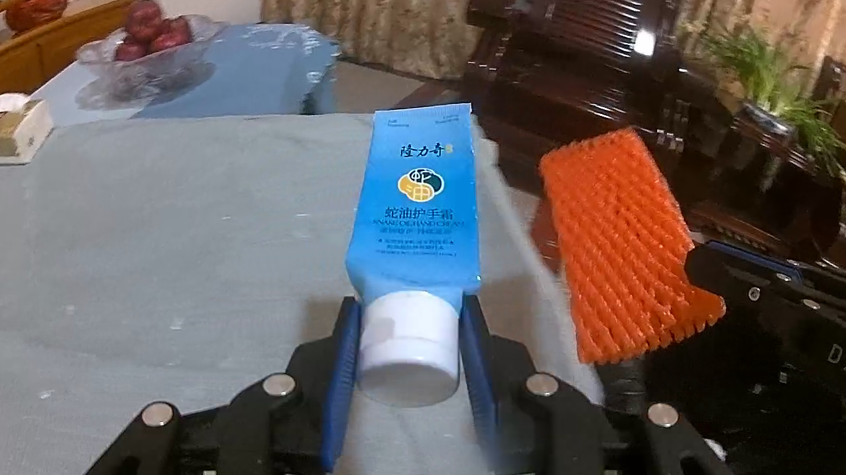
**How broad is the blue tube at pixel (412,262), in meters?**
0.043 meters

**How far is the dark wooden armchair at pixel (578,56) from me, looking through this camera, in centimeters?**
158.0 centimeters

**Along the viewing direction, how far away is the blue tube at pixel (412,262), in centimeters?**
12.8 centimeters

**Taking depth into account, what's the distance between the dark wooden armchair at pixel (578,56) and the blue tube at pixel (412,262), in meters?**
1.764 meters

